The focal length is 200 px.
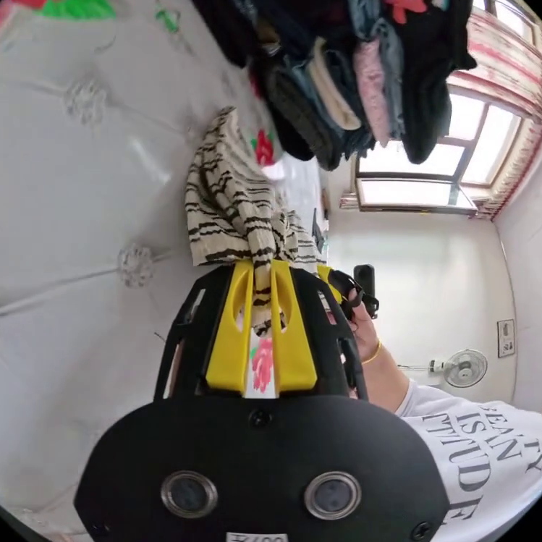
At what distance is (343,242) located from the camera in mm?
2218

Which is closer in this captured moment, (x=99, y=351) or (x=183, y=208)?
(x=99, y=351)

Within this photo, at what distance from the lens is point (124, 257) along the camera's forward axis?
0.109 metres

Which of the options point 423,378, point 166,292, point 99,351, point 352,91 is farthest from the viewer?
point 423,378

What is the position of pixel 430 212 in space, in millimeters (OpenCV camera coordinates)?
(1538, -537, 1551)

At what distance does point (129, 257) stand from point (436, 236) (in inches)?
99.63

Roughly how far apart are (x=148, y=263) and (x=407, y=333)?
2301 mm

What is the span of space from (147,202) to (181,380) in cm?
11.9

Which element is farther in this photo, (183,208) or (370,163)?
(370,163)

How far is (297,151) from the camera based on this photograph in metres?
0.476

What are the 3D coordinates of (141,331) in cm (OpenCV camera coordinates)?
(-8.9, 4.2, 12.0)

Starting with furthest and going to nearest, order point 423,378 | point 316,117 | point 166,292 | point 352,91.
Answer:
point 423,378, point 316,117, point 352,91, point 166,292

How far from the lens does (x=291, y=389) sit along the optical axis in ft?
0.206

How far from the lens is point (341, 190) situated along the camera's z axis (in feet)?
6.396

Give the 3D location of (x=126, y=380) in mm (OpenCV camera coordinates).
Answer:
(-94, 74, 103)

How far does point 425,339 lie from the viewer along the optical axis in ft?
5.510

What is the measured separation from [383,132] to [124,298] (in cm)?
52.5

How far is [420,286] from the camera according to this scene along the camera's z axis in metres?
1.797

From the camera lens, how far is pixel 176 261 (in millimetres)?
154

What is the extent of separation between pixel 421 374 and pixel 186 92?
8.235 feet

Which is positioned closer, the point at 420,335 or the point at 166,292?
the point at 166,292

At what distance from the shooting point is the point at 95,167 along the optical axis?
3.15 inches

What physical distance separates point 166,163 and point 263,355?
0.323 metres
